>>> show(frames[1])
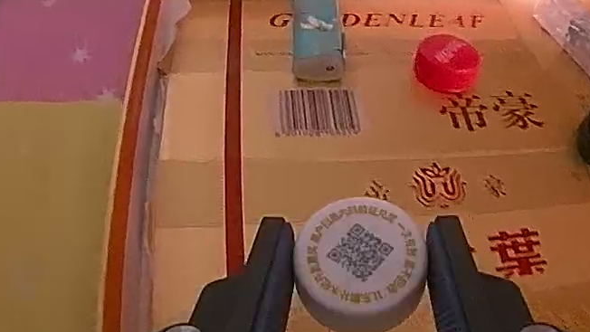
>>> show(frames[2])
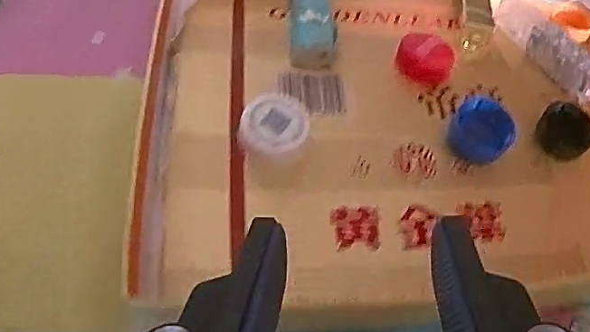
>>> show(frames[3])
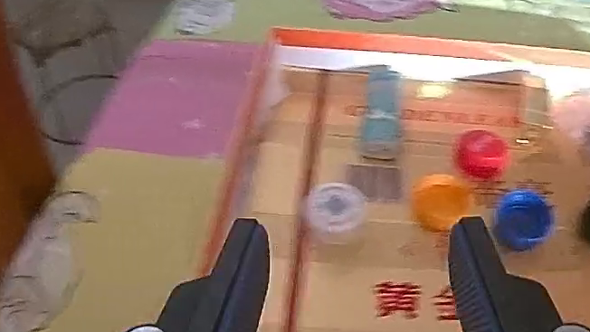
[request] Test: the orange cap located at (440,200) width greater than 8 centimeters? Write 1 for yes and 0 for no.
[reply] 0
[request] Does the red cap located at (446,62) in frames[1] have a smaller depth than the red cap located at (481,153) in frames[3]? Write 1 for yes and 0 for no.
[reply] 1
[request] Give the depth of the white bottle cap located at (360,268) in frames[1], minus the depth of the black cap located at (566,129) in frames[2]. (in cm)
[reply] -15.0 centimeters
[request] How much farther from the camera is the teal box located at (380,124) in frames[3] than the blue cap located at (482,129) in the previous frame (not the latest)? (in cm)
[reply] 6.7 centimeters
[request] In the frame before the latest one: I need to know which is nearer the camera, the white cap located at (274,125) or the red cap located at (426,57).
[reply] the white cap
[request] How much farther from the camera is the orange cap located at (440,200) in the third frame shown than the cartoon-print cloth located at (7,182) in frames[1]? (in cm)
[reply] 9.2 centimeters
